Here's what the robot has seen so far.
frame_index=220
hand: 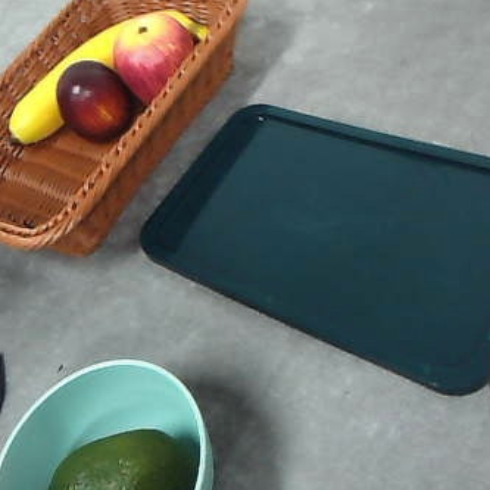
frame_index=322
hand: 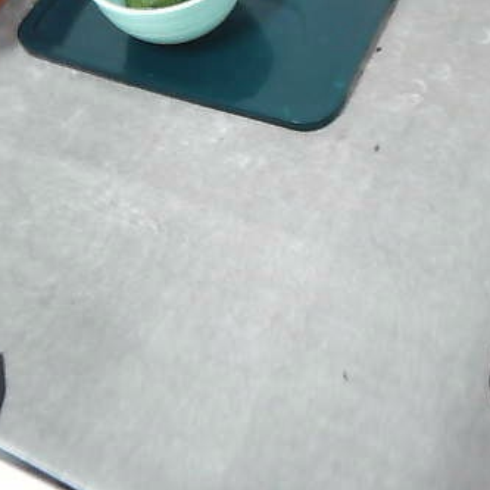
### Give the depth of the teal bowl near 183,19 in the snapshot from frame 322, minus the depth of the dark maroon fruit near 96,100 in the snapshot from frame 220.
-94 millimetres.

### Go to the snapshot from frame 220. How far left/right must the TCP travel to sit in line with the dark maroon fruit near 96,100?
Left by 121 millimetres.

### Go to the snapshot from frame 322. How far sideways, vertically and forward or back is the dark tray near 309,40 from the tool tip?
Right by 45 millimetres; up by 12 millimetres; forward by 383 millimetres.

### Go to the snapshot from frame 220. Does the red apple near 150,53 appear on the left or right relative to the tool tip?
Left.

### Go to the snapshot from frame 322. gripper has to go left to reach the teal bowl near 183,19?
Yep.

